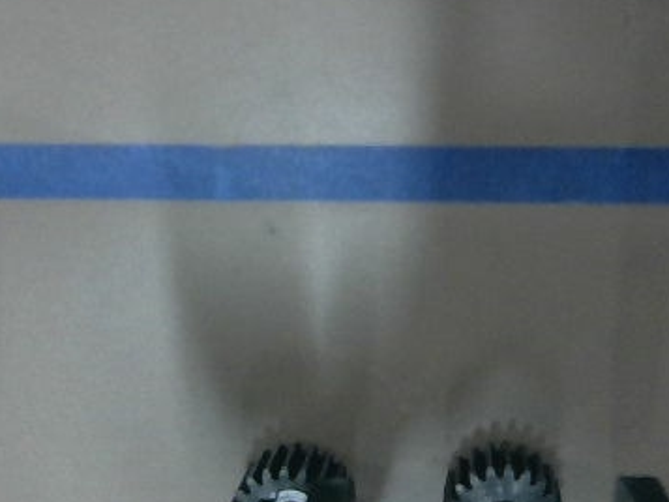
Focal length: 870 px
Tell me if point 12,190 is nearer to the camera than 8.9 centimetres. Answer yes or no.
No
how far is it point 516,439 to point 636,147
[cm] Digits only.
6
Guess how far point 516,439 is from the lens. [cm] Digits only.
16
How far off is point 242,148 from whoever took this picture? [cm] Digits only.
15
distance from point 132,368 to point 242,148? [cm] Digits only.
5
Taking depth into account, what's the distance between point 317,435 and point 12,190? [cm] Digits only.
7
